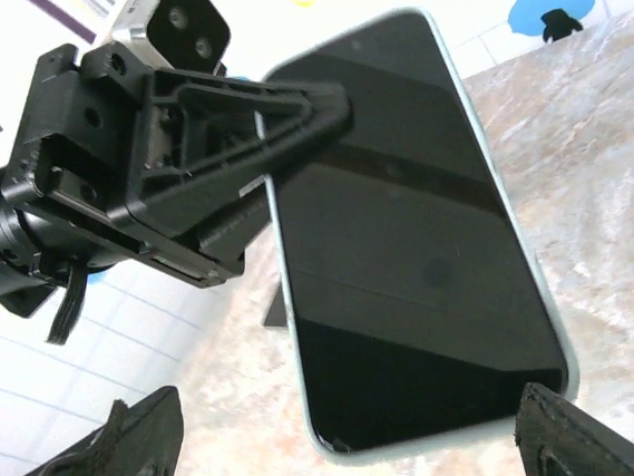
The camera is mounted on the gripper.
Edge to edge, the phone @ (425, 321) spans 3 inches.
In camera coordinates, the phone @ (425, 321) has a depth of 5 inches.
